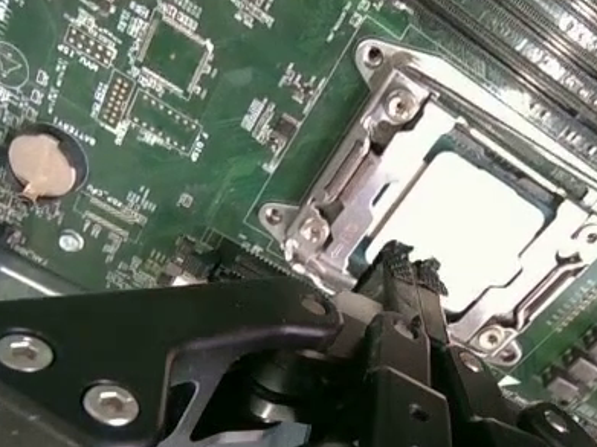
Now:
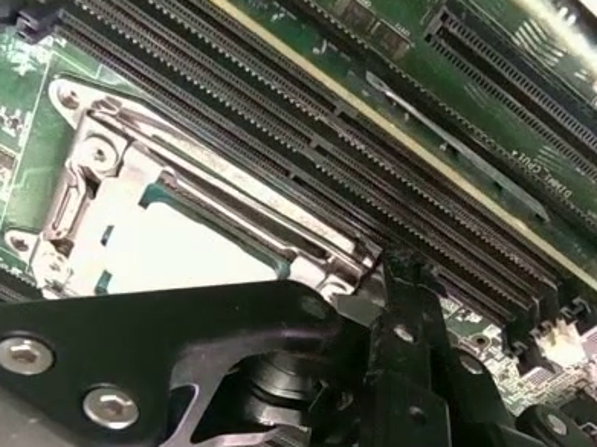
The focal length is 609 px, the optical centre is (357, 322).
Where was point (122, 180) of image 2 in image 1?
[414, 133]
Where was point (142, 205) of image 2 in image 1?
[428, 157]
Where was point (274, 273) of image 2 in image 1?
[542, 218]
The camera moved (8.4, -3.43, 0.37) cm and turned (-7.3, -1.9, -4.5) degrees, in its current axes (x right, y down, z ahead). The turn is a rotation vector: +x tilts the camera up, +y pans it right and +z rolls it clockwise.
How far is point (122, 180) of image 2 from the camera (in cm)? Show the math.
Same point in image 1: (414, 133)
Lens distortion: small
Without the rotation = (414, 133) rotated by (7.3, 1.9, 4.5) degrees = (456, 49)
Disparity in x = 456 - 122 = 334 px
Pixels from centre = 456 - 357 = 99 px
Depth = (focal length * move right - pixels from centre * move ahead) / disparity = (609 * 8.4 - 99 * 0.37) / 334 = (5115.6 - 36.63) / 334 = 5078.97 / 334 = 15.2 cm
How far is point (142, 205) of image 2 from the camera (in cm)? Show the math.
Same point in image 1: (428, 157)
Lens distortion: small
Without the rotation = (428, 157) rotated by (7.3, 1.9, 4.5) degrees = (469, 77)
Disparity in x = 469 - 142 = 327 px
Pixels from centre = 469 - 357 = 112 px
Depth = (focal length * move right - pixels from centre * move ahead) / disparity = (609 * 8.4 - 112 * 0.37) / 327 = (5115.6 - 41.44) / 327 = 5074.16 / 327 = 15.5 cm
